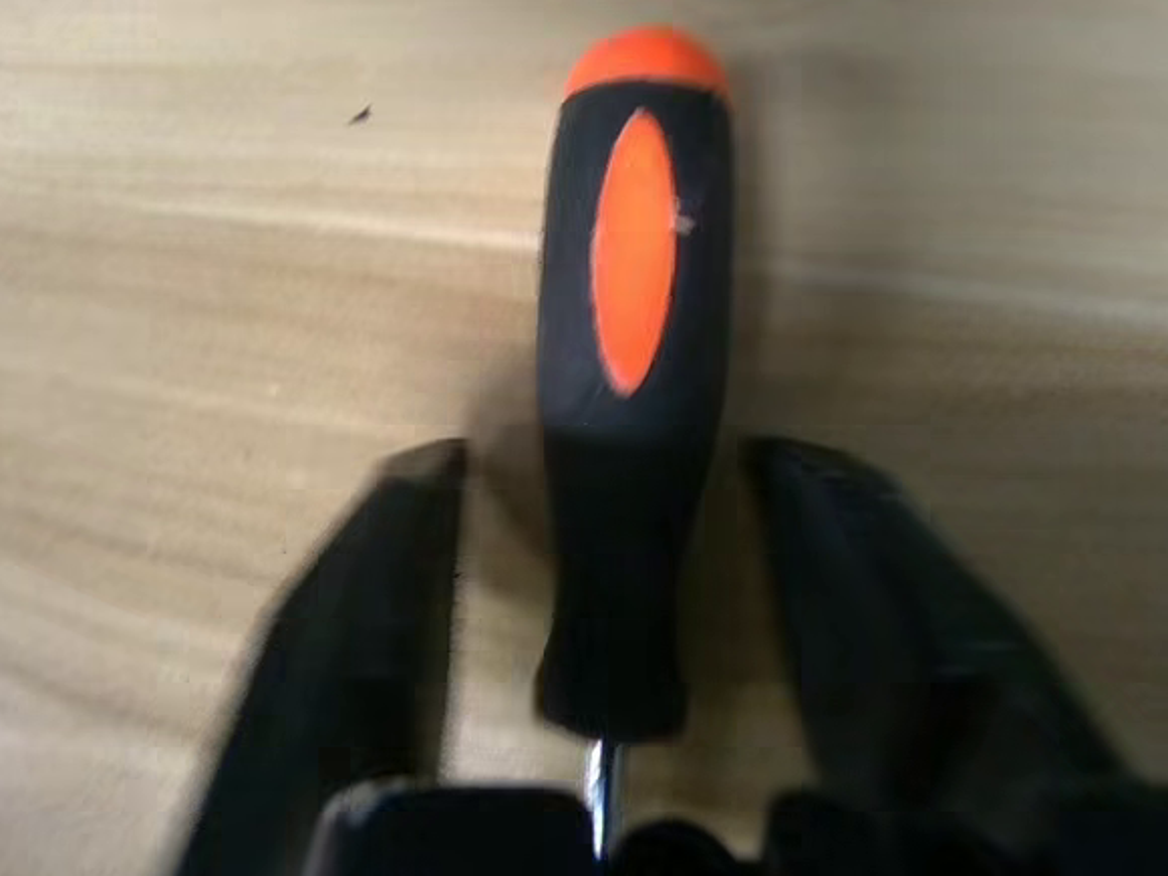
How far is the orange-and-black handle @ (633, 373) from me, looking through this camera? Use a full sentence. In this image, the depth of the orange-and-black handle @ (633, 373) is roughly 96 millimeters.
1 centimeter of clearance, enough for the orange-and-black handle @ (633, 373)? No.
